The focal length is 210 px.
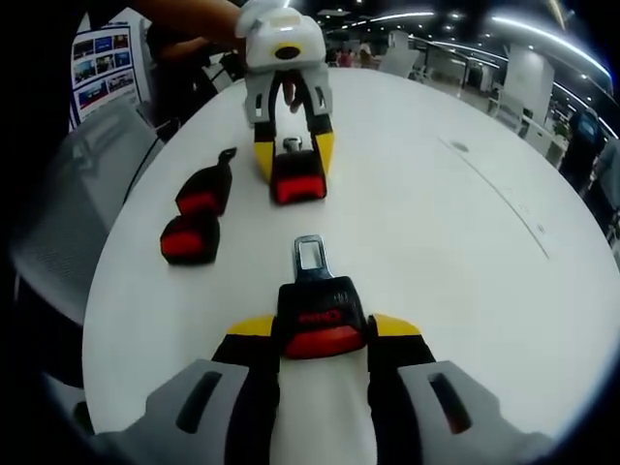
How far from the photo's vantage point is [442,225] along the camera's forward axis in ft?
0.569

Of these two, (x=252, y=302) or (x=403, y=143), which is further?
(x=403, y=143)

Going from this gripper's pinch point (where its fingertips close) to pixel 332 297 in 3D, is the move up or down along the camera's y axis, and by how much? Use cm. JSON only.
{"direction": "up", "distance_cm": 2.2}

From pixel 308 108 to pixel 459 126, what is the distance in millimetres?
454

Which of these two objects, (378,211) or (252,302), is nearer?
(252,302)

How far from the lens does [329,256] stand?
15.9cm

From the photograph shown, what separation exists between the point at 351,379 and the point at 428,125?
0.476 meters

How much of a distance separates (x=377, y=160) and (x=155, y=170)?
15.46 inches

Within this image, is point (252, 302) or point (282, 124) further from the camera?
point (282, 124)

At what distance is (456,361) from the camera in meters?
0.093

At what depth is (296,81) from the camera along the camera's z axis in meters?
0.190

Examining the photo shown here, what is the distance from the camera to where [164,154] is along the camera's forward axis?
1.132 feet

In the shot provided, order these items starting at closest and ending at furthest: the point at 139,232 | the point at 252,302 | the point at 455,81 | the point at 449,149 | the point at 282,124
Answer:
1. the point at 252,302
2. the point at 139,232
3. the point at 449,149
4. the point at 282,124
5. the point at 455,81

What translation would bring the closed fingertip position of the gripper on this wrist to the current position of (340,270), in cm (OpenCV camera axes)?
(1.5, -3.1, 2.4)

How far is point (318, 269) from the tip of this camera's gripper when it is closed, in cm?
3.9

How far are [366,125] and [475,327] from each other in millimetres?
357

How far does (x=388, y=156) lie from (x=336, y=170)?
8.6 centimetres

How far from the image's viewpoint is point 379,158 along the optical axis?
10.03 inches

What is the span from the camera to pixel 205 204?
0.582 ft

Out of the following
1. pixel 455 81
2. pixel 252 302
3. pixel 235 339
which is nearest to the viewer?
pixel 235 339

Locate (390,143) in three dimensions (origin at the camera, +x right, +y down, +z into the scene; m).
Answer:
(0.118, -0.135, 0.286)

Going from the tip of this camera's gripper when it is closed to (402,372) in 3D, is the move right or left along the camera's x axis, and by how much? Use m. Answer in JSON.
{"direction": "right", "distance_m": 0.026}

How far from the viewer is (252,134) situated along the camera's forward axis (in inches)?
13.30

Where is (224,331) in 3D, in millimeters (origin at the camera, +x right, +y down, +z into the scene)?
(-63, 71, 120)

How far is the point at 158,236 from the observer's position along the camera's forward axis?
0.594ft

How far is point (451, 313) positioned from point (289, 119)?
1.370ft

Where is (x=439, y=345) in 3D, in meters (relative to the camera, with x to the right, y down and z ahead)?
(0.084, 0.078, 0.104)
